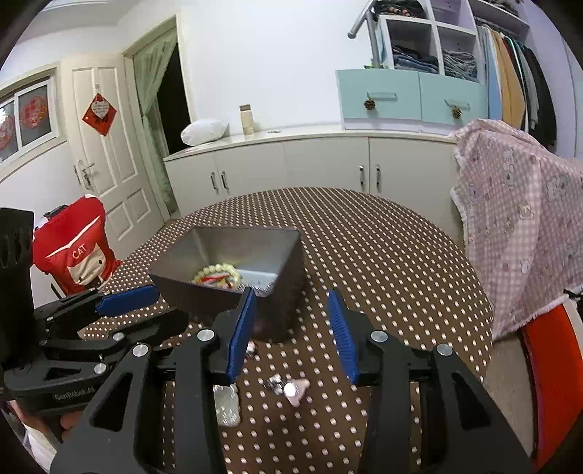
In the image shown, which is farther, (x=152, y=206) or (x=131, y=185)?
(x=152, y=206)

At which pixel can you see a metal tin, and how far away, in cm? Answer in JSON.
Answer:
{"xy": [233, 248], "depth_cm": 26.9}

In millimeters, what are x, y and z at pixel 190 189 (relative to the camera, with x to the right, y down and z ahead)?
(-592, -284, 1223)

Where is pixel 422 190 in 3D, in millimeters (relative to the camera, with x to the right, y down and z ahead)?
(579, -209, 859)

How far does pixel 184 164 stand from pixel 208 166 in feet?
0.569

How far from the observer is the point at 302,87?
115.1cm

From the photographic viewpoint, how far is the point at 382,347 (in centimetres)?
6.8

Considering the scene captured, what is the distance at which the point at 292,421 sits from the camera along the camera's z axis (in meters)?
0.128

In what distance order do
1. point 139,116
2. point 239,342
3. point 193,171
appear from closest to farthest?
1. point 239,342
2. point 193,171
3. point 139,116

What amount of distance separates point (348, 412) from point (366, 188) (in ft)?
3.058

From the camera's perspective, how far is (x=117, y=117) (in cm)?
138.1

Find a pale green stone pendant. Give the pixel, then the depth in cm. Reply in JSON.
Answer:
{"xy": [228, 404], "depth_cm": 13.6}

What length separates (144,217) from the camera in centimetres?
190.6

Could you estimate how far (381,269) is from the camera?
9.94 inches

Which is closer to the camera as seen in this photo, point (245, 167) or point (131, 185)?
point (245, 167)

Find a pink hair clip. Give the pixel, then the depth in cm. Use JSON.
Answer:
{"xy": [293, 390], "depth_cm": 14.5}

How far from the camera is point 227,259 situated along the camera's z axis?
284mm

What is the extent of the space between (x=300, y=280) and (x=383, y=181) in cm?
82.7

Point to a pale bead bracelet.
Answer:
[216,272]

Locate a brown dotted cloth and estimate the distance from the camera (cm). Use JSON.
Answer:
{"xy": [382, 256], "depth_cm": 27.2}

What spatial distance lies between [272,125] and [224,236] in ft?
4.299

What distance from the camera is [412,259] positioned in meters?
0.255

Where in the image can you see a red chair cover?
(78, 251)
